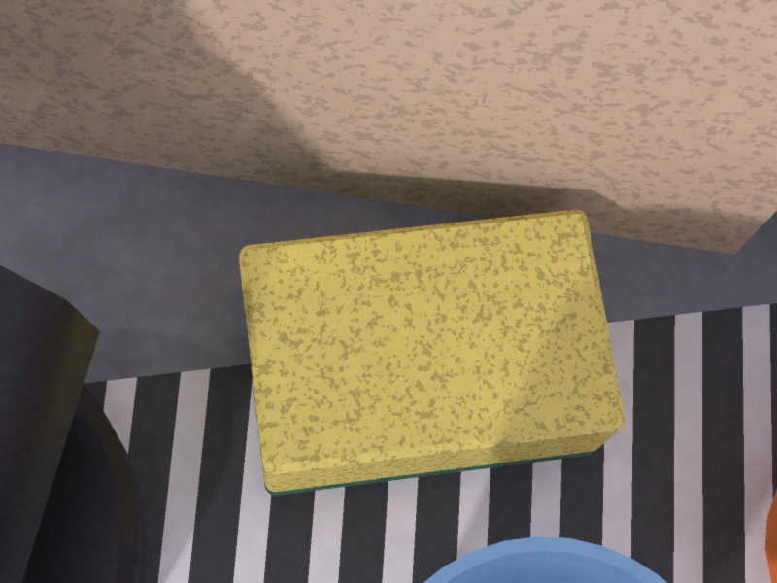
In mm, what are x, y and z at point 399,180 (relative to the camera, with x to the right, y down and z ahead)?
(3, -32, 415)

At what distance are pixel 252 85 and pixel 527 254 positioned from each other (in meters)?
0.088

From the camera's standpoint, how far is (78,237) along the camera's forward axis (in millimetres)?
423

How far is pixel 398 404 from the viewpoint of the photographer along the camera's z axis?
37.4 cm

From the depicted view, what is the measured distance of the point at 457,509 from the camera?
1.337 feet

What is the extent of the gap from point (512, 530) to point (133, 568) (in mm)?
109

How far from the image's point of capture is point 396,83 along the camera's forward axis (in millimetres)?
353

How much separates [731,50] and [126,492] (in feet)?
0.612

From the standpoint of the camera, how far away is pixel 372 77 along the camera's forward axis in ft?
1.155

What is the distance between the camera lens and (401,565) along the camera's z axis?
402 mm

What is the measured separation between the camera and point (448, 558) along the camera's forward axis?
0.403m

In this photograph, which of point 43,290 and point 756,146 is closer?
point 43,290

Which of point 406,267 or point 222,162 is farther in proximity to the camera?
point 222,162

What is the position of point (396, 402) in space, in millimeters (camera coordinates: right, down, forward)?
(2, 29, 374)

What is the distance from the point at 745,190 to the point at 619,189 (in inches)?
1.36

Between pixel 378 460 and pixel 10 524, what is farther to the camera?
pixel 378 460

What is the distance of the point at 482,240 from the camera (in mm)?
389
